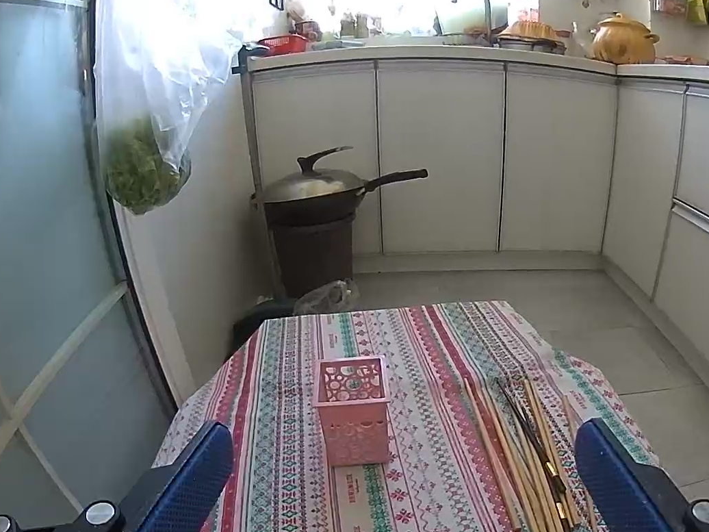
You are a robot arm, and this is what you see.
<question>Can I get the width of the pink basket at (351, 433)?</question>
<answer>Roughly 6.7 centimetres</answer>
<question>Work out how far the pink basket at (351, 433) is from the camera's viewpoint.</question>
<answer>Roughly 41.9 centimetres</answer>
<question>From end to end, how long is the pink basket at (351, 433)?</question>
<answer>Roughly 11.8 centimetres</answer>
